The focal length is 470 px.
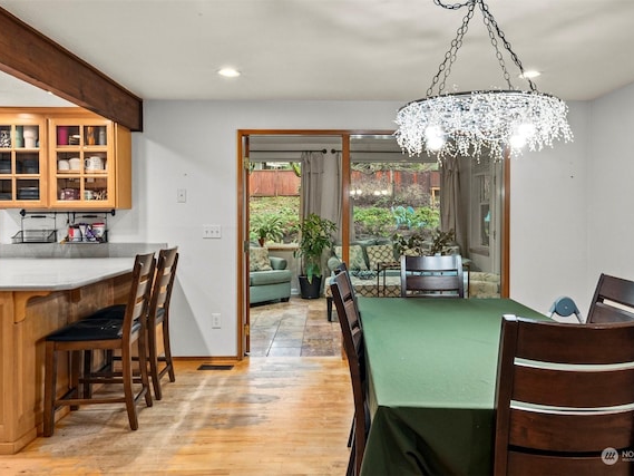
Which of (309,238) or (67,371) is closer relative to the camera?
(67,371)

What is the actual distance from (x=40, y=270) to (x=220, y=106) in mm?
1892

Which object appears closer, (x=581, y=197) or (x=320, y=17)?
(x=320, y=17)

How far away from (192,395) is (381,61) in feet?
8.36

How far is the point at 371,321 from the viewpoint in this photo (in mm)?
2266

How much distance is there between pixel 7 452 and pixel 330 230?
5056 millimetres

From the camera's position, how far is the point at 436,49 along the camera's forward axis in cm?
276

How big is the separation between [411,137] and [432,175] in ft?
9.58

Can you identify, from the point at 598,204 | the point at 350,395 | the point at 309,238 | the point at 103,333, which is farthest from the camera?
the point at 309,238

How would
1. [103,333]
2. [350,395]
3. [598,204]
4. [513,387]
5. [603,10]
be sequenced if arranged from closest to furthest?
[513,387] < [603,10] < [103,333] < [350,395] < [598,204]

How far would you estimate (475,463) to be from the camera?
49.0 inches

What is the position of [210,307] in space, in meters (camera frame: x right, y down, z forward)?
(-0.92, 0.59, 4.06)

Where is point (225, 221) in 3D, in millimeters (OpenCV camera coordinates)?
(-778, -143, 4030)

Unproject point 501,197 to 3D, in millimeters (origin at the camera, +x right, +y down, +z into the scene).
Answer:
(1636, -355, 4120)

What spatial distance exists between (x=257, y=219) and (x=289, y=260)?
2.67 ft

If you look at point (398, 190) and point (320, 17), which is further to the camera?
point (398, 190)

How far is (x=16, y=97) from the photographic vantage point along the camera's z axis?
3576 millimetres

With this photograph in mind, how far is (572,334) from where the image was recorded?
1.07m

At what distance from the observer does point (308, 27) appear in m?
2.46

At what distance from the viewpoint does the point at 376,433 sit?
125 centimetres

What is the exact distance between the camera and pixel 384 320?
229 cm

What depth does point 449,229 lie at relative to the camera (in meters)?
5.03

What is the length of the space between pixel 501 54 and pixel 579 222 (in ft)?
6.46
